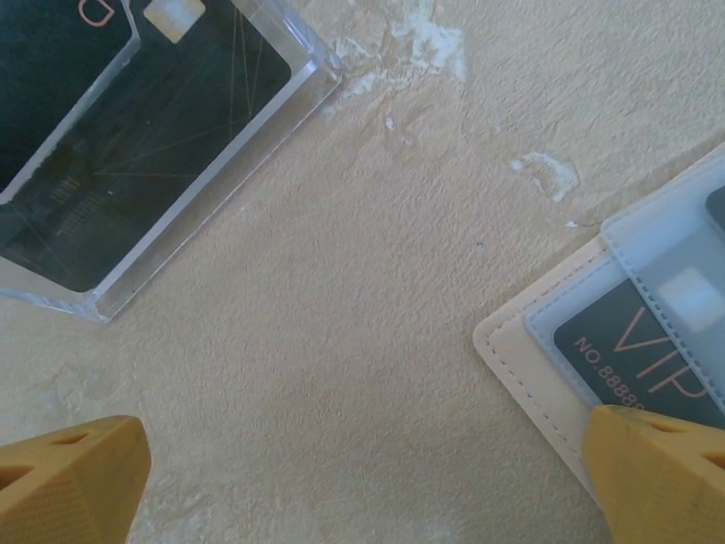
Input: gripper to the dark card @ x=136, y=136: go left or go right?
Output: left
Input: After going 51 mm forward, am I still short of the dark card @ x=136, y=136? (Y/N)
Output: N
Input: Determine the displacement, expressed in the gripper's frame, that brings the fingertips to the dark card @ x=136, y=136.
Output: left: 55 mm, then up: 54 mm, then forward: 40 mm
